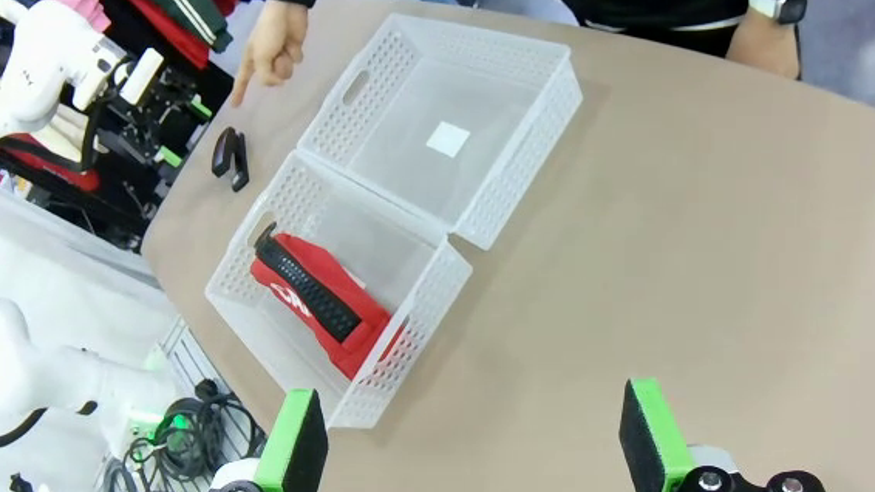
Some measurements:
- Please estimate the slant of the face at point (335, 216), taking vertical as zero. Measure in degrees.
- 89 degrees
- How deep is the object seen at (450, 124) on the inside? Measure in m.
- 0.071 m
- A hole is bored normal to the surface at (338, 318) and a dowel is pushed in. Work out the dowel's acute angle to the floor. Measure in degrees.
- 64 degrees
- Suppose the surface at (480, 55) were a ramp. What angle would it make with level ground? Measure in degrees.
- 78 degrees
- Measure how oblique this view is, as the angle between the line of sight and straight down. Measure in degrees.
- 40 degrees
